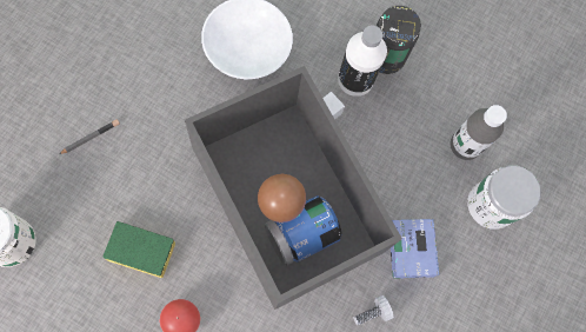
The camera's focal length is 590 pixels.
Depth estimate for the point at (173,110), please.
1.007 m
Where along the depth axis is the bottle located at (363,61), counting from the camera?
0.934 m
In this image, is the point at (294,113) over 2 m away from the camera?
no
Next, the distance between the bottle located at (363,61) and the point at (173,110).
0.325 m
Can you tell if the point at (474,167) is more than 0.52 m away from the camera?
yes
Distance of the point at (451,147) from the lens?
1.018 m
